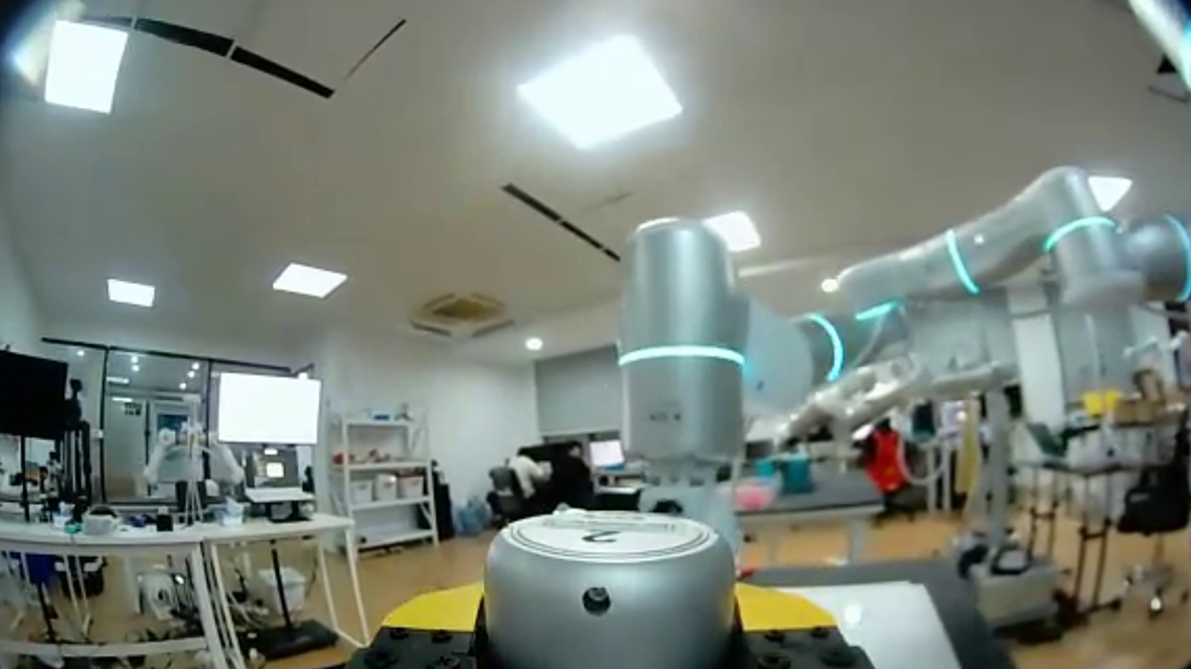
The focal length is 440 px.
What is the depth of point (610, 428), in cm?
550.8
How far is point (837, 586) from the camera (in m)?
0.61
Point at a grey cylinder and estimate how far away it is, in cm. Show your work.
Position in the image: (683, 309)
Edge pixels: (620, 347), (741, 347)
Size in pixels = 741 - 620 = 121 px
True size ≈ 9.4 cm
Distance = focal length * true size / size in pixels = 440 * 9.4 / 121 = 34.2 cm
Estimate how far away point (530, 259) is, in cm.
349.6
